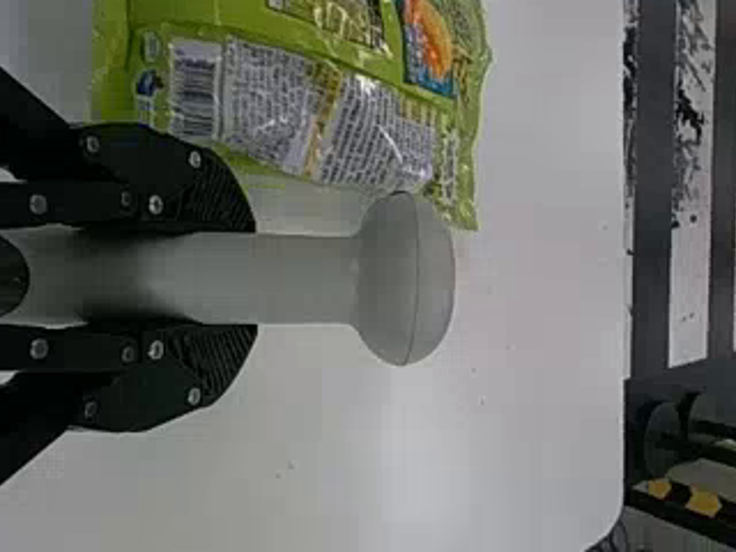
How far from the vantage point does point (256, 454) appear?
0.29m

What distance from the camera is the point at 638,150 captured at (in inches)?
74.54

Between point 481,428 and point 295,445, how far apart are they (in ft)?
0.53

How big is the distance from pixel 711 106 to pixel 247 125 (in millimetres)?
2746

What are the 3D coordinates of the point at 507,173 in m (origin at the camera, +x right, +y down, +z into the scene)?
(0.115, -0.085, 0.404)

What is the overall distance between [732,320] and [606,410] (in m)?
2.60

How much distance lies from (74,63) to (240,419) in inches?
7.73

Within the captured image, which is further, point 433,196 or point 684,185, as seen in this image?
point 684,185

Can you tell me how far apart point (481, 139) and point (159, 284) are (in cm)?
28.0

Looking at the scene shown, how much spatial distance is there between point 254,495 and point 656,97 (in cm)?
227.0

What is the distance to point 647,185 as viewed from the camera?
193.9 centimetres

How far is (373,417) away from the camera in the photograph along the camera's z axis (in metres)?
0.34

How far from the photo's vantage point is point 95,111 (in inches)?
8.57

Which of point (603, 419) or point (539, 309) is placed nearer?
point (539, 309)

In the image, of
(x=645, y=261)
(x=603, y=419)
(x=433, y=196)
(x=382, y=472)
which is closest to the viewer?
(x=433, y=196)

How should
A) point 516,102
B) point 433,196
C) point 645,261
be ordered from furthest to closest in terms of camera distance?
1. point 645,261
2. point 516,102
3. point 433,196

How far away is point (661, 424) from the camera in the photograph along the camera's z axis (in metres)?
1.98

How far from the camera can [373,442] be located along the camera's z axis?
339 mm

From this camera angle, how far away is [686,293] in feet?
7.07

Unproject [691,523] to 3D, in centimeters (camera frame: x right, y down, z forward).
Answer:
(81.5, 62.6, 118.5)

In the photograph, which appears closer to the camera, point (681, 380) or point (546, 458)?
point (546, 458)

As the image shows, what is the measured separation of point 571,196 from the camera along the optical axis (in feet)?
1.48

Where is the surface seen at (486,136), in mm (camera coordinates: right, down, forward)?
(94, -111, 389)
